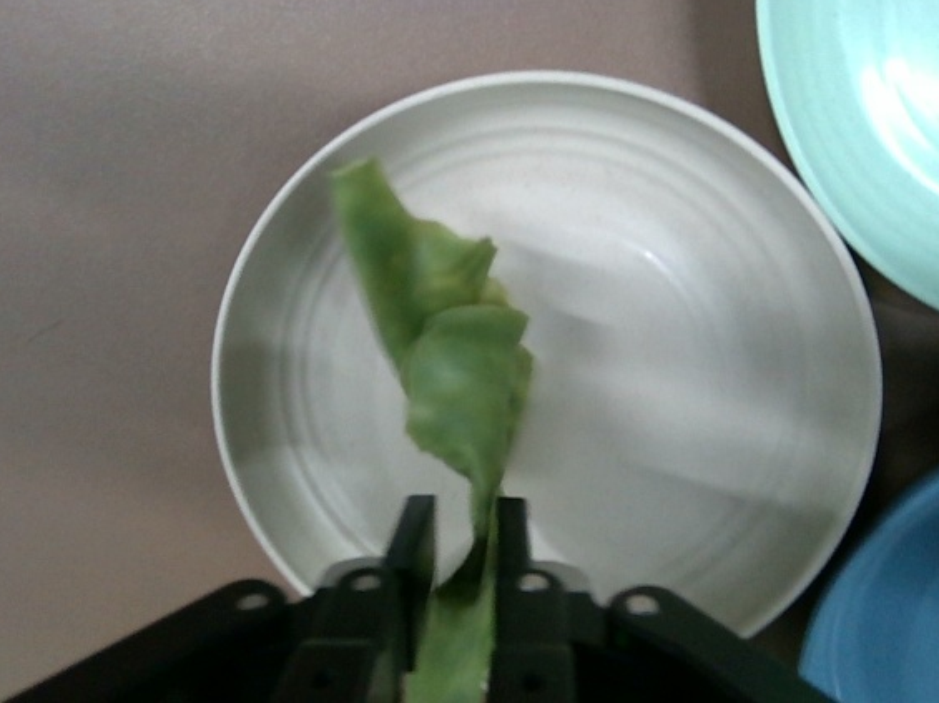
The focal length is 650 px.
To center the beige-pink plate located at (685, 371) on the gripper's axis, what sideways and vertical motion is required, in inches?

right by 2.6 in; up by 1.6 in

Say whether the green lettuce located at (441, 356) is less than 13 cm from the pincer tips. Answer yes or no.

yes

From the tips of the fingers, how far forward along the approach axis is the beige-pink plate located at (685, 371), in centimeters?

3.8 cm

